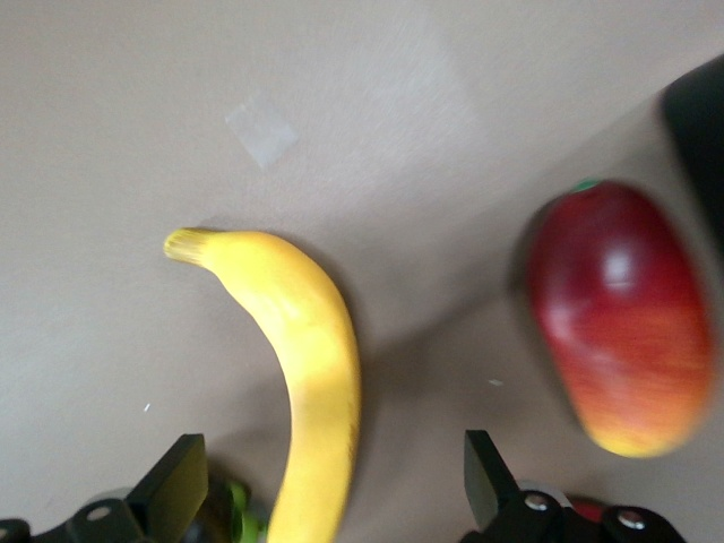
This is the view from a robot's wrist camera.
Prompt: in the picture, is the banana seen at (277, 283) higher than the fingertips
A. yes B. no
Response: A

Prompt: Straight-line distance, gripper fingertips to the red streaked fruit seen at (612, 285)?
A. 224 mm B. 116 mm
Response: B

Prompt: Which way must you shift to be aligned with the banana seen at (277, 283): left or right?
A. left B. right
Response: A

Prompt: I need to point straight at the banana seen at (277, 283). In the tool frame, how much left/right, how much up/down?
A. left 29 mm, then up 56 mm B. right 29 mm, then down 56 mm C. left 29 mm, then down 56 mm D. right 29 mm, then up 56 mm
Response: A

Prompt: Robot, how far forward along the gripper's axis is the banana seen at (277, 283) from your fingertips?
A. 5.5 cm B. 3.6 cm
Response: B

